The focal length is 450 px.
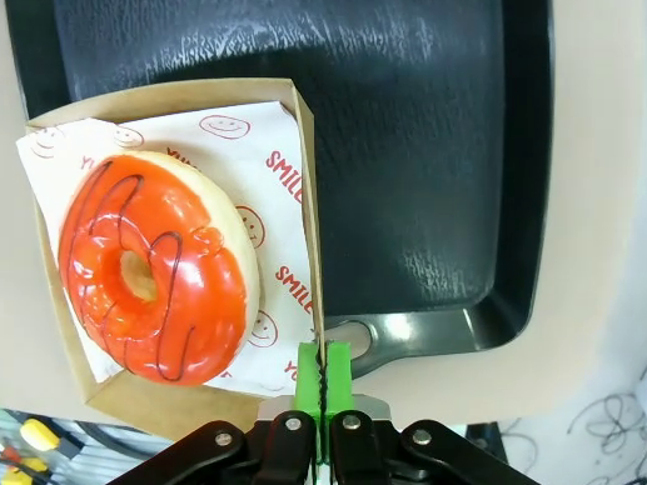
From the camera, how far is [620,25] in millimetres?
201

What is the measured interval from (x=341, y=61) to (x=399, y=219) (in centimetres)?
9.5

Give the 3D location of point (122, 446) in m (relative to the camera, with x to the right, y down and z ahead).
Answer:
(-0.314, 0.318, 0.610)

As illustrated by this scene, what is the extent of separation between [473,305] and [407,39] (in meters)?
0.17

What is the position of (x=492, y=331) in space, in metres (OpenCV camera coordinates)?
(0.109, 0.057, 0.275)

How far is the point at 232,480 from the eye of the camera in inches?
3.61

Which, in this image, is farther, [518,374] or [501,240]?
[518,374]

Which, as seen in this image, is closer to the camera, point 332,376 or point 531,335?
point 332,376

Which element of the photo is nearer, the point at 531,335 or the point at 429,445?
the point at 429,445

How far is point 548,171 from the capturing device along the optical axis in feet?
0.71

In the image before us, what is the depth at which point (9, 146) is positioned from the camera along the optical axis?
251mm

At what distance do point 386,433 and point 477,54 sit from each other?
19.5 cm

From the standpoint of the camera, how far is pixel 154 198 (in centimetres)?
13.6

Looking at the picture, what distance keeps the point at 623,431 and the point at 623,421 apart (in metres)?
0.08

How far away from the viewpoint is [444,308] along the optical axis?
0.945 feet

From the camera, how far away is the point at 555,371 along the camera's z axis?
31.8cm

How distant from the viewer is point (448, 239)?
0.27 metres
